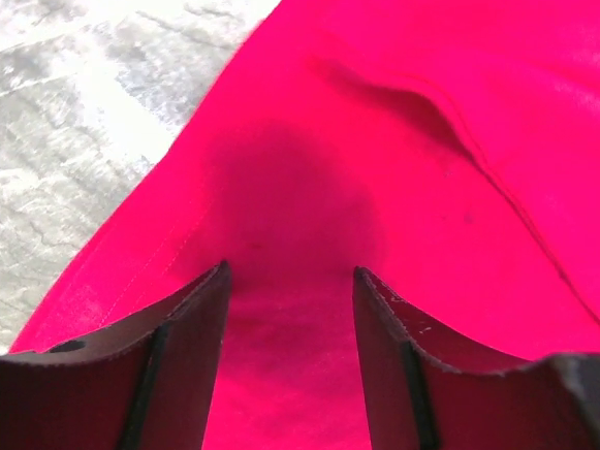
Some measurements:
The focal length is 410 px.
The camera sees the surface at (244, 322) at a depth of 16.0cm.
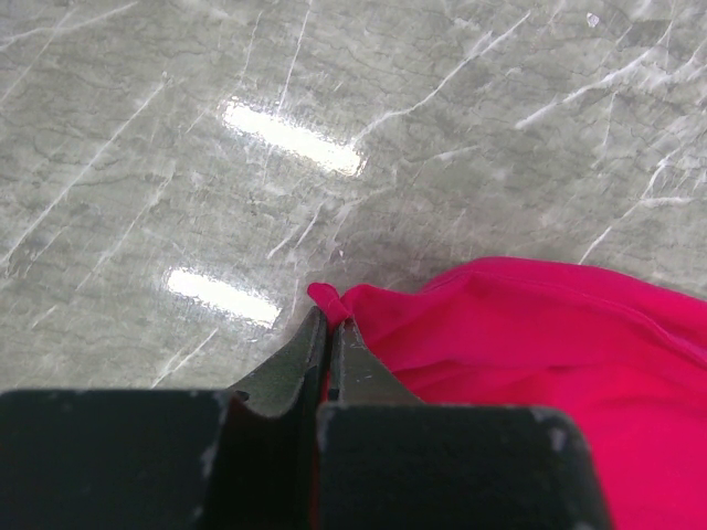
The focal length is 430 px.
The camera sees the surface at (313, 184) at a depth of 22.9cm.
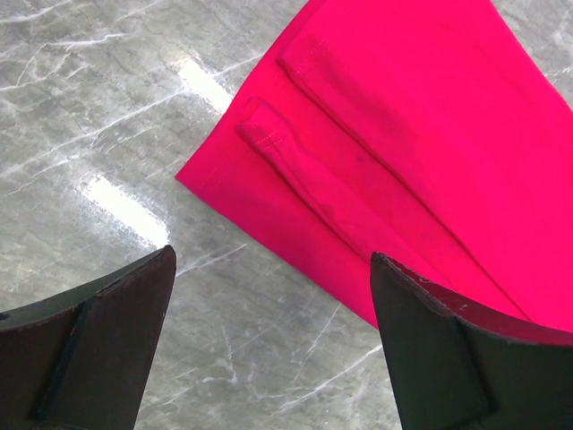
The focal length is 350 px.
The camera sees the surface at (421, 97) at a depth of 24.2cm.
